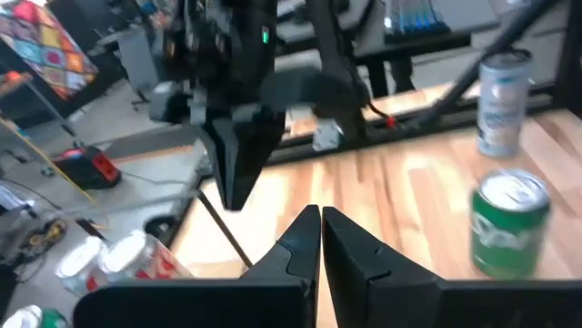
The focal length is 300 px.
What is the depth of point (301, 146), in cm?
65.6
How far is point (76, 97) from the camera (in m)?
4.120
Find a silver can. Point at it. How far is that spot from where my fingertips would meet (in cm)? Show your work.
Where the fingertips would meet: pixel (321, 218), depth: about 11.0 cm
Silver can: pixel (502, 101), depth: about 40.6 cm
Forward = object depth - fingertip depth = 40.6 - 11.0 = 29.6 cm
Right of the fingertips: about 28.1 cm
Down from the fingertips: about -11.0 cm
Straight-line distance = sqrt(forward^2 + right^2 + down^2) = sqrt(29.6^2 + 28.1^2 + (-11.0)^2) = 42.3 cm
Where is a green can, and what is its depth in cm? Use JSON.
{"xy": [509, 223], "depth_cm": 27.1}
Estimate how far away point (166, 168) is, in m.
2.600
